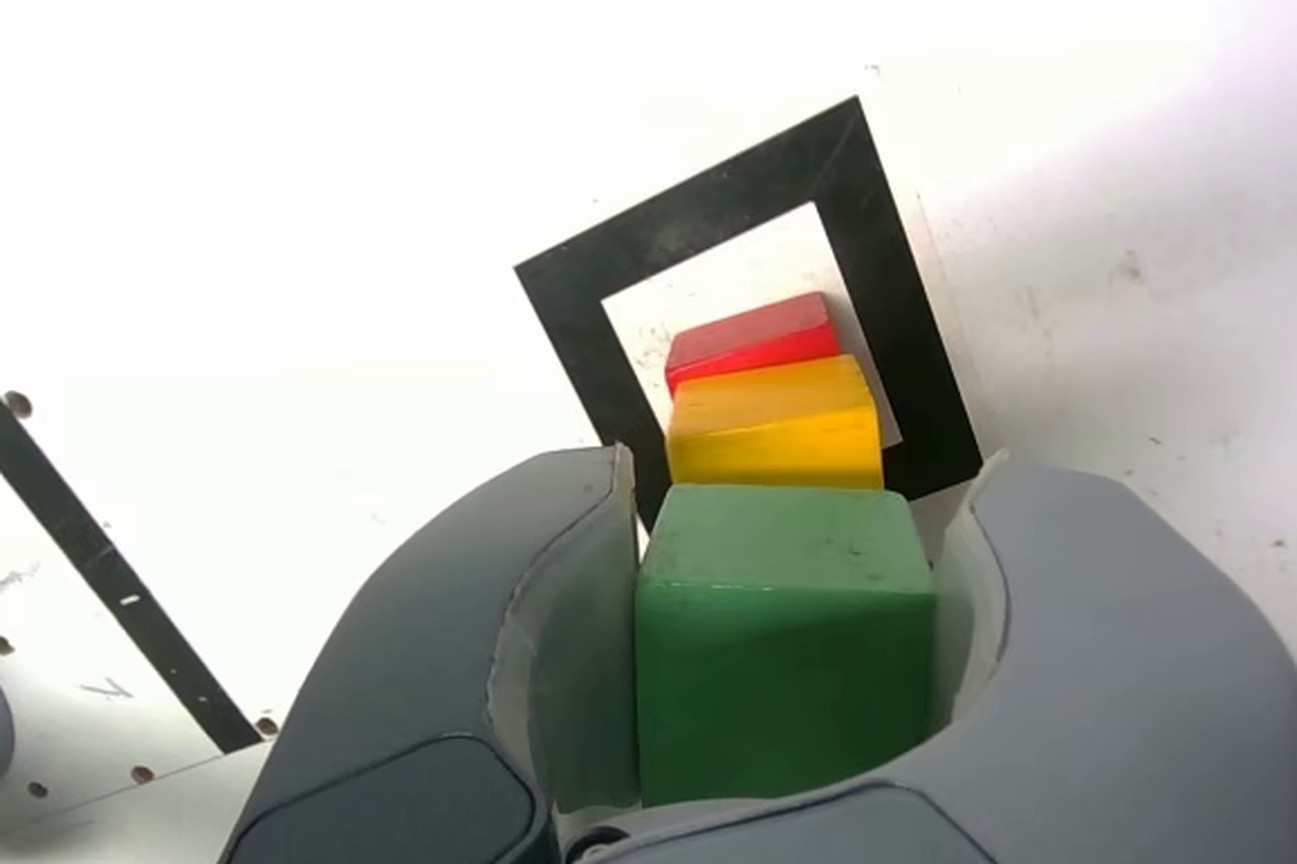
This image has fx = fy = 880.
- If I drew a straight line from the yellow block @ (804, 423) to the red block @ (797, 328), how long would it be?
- roughly 42 mm
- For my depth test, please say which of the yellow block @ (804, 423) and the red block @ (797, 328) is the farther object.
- the red block
